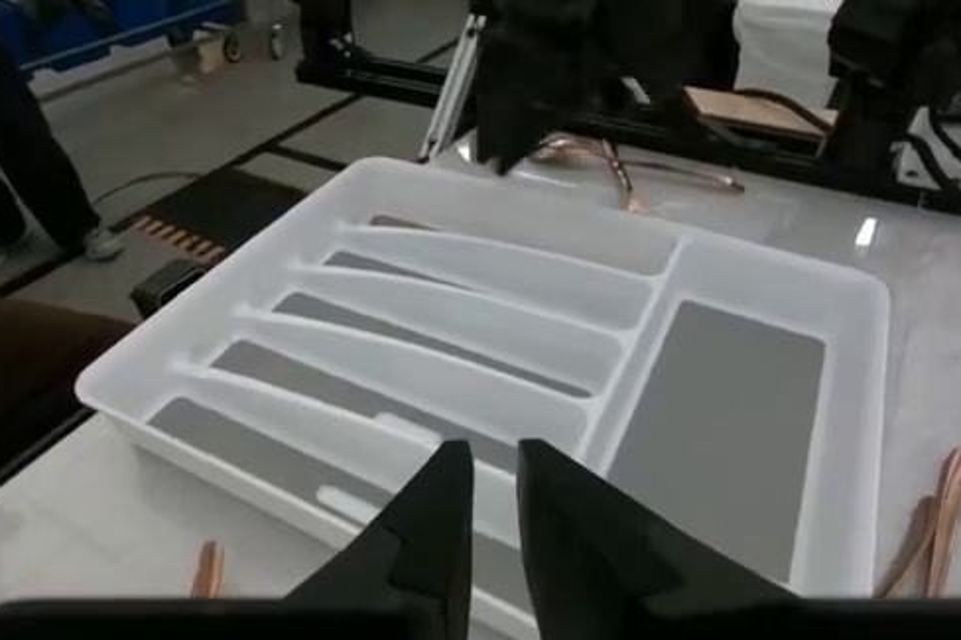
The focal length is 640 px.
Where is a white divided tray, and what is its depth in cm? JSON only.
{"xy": [449, 306], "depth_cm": 41.7}
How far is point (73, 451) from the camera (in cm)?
37.6
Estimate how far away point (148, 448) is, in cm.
35.6
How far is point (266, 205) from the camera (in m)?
2.338
